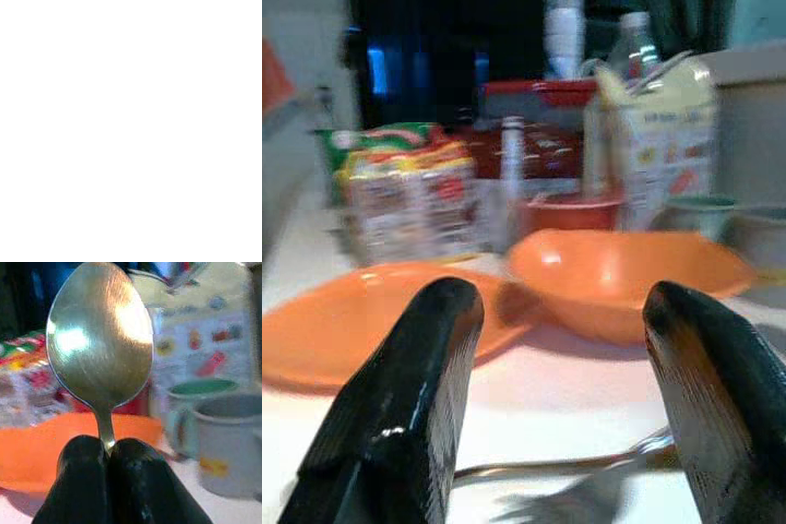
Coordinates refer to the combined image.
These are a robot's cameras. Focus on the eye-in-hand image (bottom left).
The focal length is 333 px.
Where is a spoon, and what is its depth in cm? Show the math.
Location: (98, 336)
Edge pixels: (61, 286), (140, 390)
Size in pixels = √((140 − 61)² + (390 − 286)²) = 131 px
Physical size ≈ 5.1 cm
Depth = focal length × physical size / size in pixels = 333 × 5.1 / 131 = 13.0 cm
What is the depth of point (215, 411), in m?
0.351
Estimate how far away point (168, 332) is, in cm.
45.8
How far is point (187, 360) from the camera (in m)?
0.465
